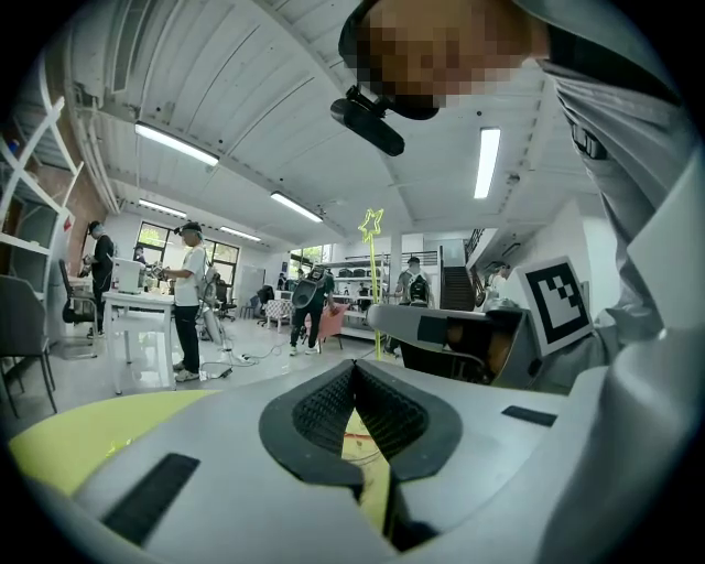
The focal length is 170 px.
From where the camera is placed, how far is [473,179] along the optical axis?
219.0cm

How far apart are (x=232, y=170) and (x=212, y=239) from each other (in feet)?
12.726

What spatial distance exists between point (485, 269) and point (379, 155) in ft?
23.046

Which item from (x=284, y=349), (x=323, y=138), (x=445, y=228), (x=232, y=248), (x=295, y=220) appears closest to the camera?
(x=323, y=138)

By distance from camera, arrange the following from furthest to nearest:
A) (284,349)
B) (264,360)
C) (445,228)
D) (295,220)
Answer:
(295,220)
(445,228)
(284,349)
(264,360)

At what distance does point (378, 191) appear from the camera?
2.906 meters

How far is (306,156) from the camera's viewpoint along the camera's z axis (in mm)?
2148

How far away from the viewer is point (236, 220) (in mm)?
3907

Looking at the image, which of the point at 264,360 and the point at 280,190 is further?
the point at 280,190

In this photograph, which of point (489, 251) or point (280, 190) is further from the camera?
point (489, 251)

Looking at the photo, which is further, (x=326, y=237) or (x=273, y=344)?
(x=326, y=237)

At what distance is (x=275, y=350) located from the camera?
8.806 ft

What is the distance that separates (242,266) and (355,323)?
170.27 inches

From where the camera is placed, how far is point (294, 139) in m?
1.808

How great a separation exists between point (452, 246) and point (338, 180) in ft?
21.584

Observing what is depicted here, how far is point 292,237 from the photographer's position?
5368 mm

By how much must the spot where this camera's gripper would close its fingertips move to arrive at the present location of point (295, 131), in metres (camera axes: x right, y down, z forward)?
(-0.750, -2.010, 1.569)

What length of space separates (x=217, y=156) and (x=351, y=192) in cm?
235.3

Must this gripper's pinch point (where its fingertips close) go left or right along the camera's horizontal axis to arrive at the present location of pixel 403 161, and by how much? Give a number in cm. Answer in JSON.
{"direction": "right", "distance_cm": 76.9}

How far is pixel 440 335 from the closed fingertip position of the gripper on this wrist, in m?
0.064

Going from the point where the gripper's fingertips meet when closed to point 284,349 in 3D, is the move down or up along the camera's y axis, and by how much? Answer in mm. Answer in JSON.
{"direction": "down", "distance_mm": 1224}

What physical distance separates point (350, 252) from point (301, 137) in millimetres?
4238

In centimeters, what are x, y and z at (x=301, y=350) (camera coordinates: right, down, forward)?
(-94.4, 130.3, 286.0)

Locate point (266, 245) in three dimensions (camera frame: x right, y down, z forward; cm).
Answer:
(-319.3, -131.3, 567.0)

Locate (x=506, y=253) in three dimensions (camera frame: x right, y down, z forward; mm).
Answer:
(5424, -941, 4586)

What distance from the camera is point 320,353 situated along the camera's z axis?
2.857 metres

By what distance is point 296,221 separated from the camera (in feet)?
14.257
